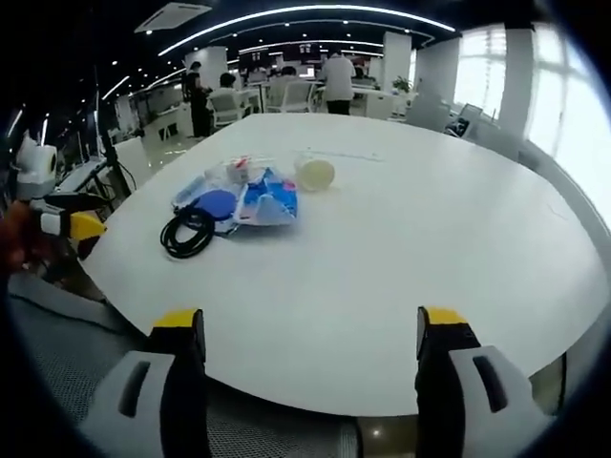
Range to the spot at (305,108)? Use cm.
236.1 cm
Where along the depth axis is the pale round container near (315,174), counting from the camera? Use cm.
38.7 cm
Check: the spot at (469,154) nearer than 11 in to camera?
No
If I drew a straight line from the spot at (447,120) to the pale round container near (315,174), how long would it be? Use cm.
208.0 cm
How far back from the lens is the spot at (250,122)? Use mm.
916 mm
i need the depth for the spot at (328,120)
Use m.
0.879 m
